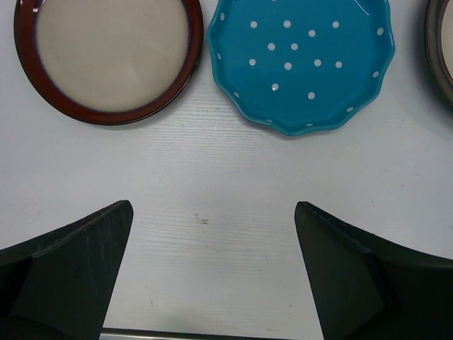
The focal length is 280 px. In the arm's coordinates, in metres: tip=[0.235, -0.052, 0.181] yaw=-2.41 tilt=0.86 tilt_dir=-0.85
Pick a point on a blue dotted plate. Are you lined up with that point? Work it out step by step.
Blue dotted plate: at (301, 60)
Spot straight below the gripper: (216, 186)
Offset right in the picture ≈ 0.092 m
Offset up in the picture ≈ 0.139 m
Picture right, in the arm's axes = (cos(yaw), sin(yaw)) = (cos(-2.41), sin(-2.41)) = (-0.744, -0.668)
Picture up, in the arm's axes = (-sin(yaw), cos(yaw)) = (0.668, -0.744)
Move = offset right × picture right + offset up × picture up = 0.092 × (-0.744, -0.668) + 0.139 × (0.668, -0.744) = (0.024, -0.165) m
Goal = tip + move = (0.235, -0.052) + (0.024, -0.165) = (0.259, -0.217) m
Distance to move = √(0.024² + (-0.165)²) = 0.167 m
Lined up (within 0.02 m)? 0.167 ≥ 0.02, so no
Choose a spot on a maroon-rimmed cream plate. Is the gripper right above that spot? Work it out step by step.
Maroon-rimmed cream plate: at (110, 57)
Spot straight below the gripper: (216, 186)
Offset right in the picture ≈ -0.119 m
Offset up in the picture ≈ 0.143 m
Picture right, in the arm's axes = (cos(yaw), sin(yaw)) = (cos(-2.41), sin(-2.41)) = (-0.744, -0.668)
Picture up, in the arm's axes = (-sin(yaw), cos(yaw)) = (0.668, -0.744)
Move = offset right × picture right + offset up × picture up = -0.119 × (-0.744, -0.668) + 0.143 × (0.668, -0.744) = (0.184, -0.027) m
Goal = tip + move = (0.235, -0.052) + (0.184, -0.027) = (0.419, -0.079) m
Distance to move = √(0.184² + (-0.027)²) = 0.186 m
Lined up (within 0.02 m)? 0.186 ≥ 0.02, so no
